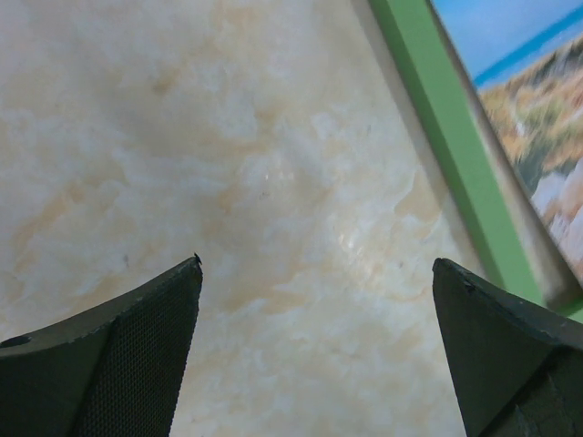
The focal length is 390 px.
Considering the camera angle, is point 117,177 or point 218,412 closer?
point 117,177

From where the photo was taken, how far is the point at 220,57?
0.732 ft

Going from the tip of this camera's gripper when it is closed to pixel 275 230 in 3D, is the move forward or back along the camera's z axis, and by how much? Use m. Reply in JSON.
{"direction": "forward", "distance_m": 0.094}

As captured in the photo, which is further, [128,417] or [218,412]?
[218,412]

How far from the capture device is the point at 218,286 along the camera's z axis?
24.5cm

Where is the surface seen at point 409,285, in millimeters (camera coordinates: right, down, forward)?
(79, 44, 257)

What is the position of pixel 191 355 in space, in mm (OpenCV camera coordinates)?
(-62, 86, 250)

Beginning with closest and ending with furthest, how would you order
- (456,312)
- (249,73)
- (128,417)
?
(128,417) < (456,312) < (249,73)

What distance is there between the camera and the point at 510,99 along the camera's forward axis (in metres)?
0.238

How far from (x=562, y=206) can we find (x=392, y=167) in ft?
0.407

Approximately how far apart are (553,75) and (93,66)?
0.273 meters

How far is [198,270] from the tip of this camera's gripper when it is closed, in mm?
45

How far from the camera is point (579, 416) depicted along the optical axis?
6.3cm

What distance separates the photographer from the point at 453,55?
0.761 ft

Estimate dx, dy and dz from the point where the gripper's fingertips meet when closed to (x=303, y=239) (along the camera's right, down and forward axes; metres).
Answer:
(-0.002, -0.006, 0.096)

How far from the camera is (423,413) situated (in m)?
0.274

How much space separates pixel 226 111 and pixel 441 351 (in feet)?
0.700

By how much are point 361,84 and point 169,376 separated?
188mm

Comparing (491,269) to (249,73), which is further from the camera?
(491,269)

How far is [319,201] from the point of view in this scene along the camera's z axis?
242mm

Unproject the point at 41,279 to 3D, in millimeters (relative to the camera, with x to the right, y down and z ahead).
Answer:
(-143, 35, 234)

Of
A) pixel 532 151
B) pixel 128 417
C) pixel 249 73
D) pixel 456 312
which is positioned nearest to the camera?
pixel 128 417

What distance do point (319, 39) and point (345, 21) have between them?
0.062 feet

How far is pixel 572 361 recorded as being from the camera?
64 mm

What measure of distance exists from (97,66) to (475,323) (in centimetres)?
22.2

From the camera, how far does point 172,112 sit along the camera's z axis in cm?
22.5

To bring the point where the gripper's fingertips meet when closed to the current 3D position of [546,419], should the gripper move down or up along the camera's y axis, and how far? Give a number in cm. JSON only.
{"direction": "down", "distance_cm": 2.0}
